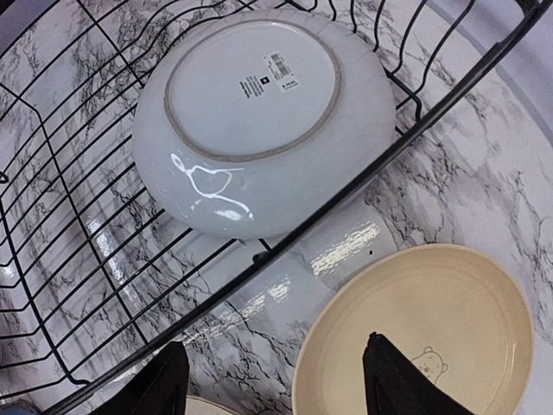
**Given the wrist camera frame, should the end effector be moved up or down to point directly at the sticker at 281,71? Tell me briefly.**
In the picture, up.

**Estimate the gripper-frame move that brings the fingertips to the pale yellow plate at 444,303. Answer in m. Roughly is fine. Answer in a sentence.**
The gripper should go 0.13 m right, 0.07 m down and 0.08 m forward.

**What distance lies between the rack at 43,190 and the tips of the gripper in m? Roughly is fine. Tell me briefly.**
0.31 m, roughly.

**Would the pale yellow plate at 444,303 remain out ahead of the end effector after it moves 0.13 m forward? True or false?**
false

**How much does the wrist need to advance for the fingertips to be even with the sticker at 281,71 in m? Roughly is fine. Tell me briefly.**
0.16 m.

